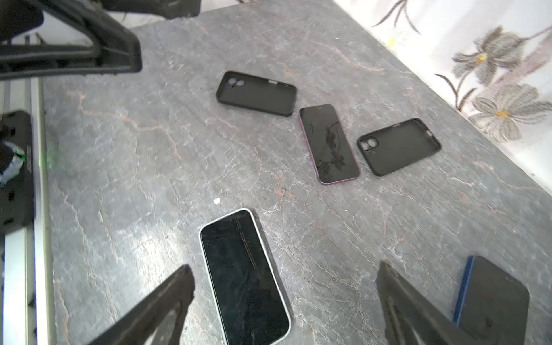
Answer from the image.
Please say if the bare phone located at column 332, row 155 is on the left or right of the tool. right
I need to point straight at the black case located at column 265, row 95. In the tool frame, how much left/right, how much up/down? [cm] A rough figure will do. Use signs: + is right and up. (-3, 3)
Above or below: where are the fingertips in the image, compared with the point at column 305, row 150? Below
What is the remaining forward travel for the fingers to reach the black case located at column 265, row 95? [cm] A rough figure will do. 34
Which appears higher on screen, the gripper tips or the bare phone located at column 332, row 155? The bare phone located at column 332, row 155
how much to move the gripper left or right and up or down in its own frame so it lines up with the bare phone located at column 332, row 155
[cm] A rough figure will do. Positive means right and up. (9, -5)
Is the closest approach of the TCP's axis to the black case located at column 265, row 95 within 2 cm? No
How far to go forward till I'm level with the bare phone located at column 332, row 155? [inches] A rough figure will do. 9
